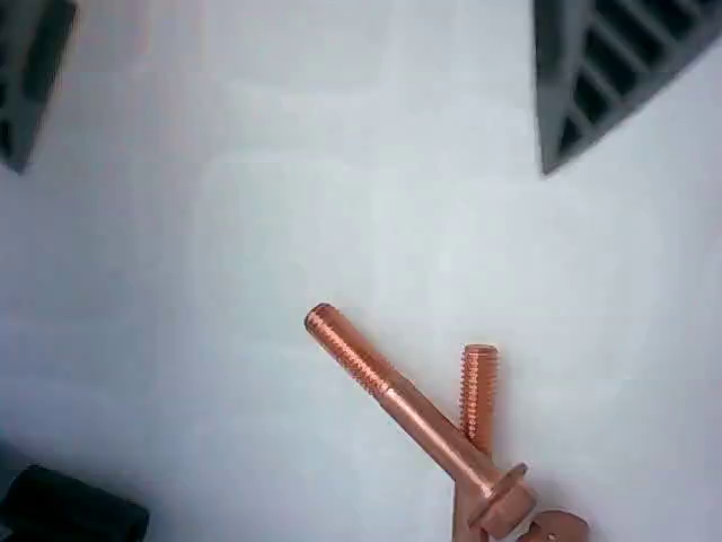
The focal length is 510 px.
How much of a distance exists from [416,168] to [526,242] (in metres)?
0.05

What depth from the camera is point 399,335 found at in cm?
20.7

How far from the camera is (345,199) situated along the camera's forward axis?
0.20 meters

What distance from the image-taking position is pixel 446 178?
7.85 inches

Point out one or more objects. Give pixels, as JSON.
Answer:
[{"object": "copper bolts", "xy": [406, 408]}]

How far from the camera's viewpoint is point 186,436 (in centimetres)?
20.9

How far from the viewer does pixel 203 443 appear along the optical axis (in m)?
0.21

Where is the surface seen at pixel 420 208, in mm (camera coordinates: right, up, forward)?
(23, 24, 200)

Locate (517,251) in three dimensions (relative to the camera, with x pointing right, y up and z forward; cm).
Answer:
(6.2, 0.8, 20.0)

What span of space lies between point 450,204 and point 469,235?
0.01m

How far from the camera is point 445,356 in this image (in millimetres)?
206

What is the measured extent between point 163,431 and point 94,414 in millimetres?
29

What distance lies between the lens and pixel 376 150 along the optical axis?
19.9 cm

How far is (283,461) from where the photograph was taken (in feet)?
0.68
